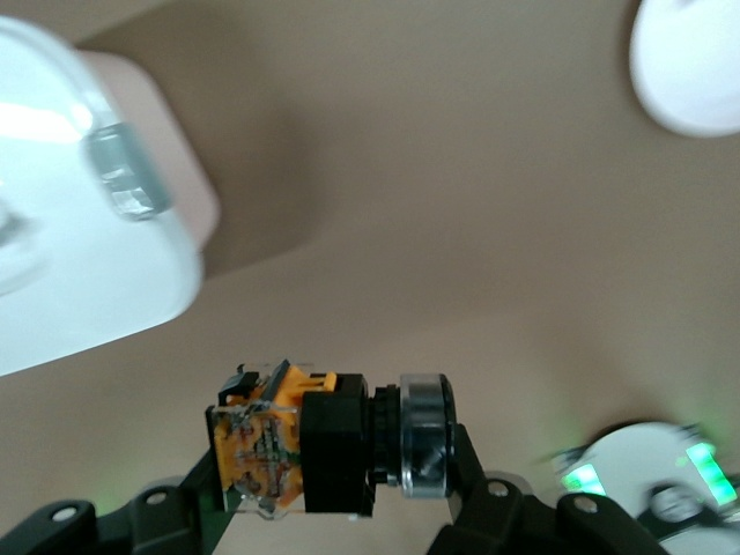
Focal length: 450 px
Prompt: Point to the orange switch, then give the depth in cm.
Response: x=313, y=437, 12cm

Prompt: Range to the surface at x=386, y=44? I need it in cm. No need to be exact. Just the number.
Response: 41

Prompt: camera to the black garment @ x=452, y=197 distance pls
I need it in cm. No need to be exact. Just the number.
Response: no black garment visible

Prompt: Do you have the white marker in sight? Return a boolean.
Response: false

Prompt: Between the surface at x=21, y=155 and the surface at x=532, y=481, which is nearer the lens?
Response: surface at x=21, y=155

